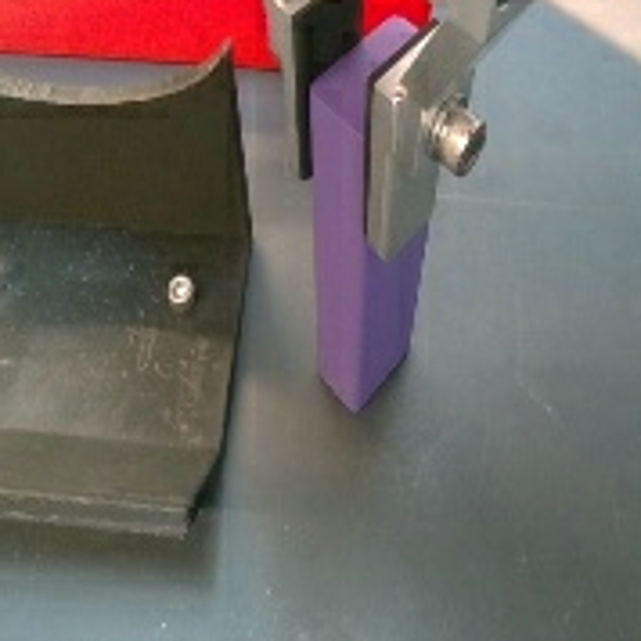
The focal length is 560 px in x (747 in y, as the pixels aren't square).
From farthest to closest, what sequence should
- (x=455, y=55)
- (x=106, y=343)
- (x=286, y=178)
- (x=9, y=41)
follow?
1. (x=9, y=41)
2. (x=286, y=178)
3. (x=106, y=343)
4. (x=455, y=55)

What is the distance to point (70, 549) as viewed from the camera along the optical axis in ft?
0.613

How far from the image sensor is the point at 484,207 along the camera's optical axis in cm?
24.7

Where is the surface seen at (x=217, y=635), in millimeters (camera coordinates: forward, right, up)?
(177, -32, -73)

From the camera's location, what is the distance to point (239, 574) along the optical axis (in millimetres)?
184

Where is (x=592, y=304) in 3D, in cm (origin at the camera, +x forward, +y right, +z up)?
(22.6, 11.1, 0.5)

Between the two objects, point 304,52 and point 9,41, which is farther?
point 9,41

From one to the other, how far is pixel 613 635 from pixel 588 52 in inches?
8.71

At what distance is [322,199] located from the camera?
15.8cm

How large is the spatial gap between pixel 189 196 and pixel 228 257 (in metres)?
0.024

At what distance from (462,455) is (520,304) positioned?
0.057 m

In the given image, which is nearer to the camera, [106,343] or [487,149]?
[106,343]

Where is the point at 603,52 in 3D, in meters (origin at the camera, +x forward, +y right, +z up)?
(0.291, 0.151, 0.108)

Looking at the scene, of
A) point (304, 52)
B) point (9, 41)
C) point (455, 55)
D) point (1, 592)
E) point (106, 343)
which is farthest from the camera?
point (9, 41)

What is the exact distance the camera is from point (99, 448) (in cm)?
18.9

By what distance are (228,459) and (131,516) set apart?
0.158ft

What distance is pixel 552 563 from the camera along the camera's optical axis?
185mm

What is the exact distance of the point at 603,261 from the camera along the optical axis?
0.771 ft

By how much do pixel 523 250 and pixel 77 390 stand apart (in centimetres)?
18.2

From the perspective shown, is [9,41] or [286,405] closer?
[286,405]

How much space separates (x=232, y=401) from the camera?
209mm

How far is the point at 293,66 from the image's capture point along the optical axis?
13.4 cm

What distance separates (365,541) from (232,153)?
11.1 centimetres
